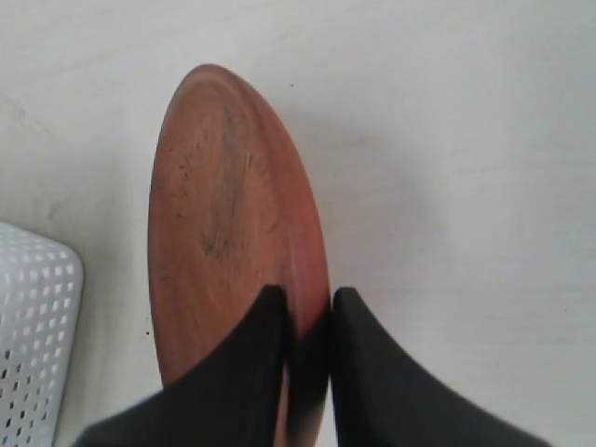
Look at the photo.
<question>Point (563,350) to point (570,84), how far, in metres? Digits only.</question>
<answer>0.098</answer>
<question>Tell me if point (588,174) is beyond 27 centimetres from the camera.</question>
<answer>no</answer>
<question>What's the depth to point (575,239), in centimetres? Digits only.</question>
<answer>16.9</answer>
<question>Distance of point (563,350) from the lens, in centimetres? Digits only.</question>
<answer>17.2</answer>
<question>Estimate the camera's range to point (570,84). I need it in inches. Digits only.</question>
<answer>6.6</answer>
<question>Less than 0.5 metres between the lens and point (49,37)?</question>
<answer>yes</answer>
